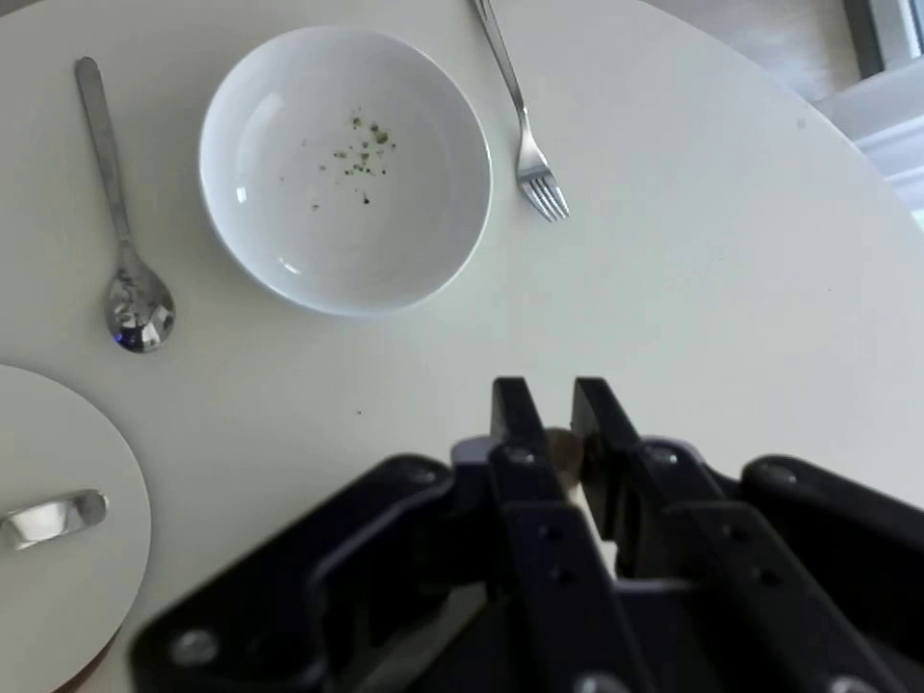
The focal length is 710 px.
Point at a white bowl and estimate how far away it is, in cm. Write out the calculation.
Location: (348, 200)
Edge pixels: (199, 171), (490, 171)
Span in the image = 490 - 199 = 291 px
Real span ≈ 17.9 cm
Depth = focal length * real span / span in the image = 710 * 17.9 / 291 = 43.7 cm
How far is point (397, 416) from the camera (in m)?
0.49
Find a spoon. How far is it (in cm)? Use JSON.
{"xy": [139, 296], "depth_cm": 42.2}
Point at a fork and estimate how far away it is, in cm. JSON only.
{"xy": [536, 181], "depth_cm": 51.5}
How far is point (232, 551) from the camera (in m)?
0.45
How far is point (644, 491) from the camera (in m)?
0.12
